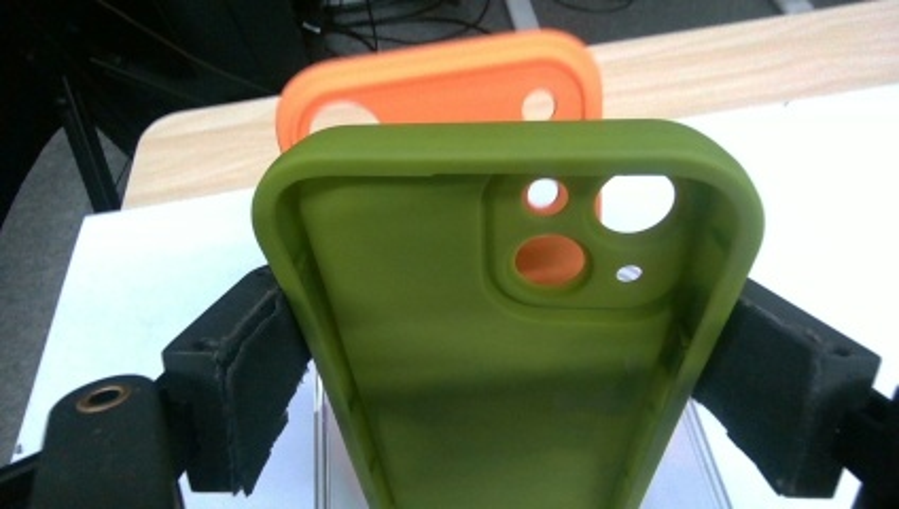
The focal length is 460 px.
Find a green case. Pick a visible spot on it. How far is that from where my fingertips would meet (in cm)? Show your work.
Where the fingertips would meet: at (491, 280), depth: about 11.2 cm
Green case: at (509, 376), depth: about 9.3 cm
Ahead = object depth - fingertip depth = 9.3 - 11.2 = -1.9 cm
Right of the fingertips: about 0.2 cm
Down from the fingertips: about 1.8 cm
Total distance = sqrt(ahead^2 + right^2 + down^2) = sqrt((-1.9)^2 + 0.2^2 + 1.8^2) = 2.6 cm
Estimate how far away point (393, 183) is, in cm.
7.3
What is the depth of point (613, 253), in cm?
7.9
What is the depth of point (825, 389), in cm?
6.3
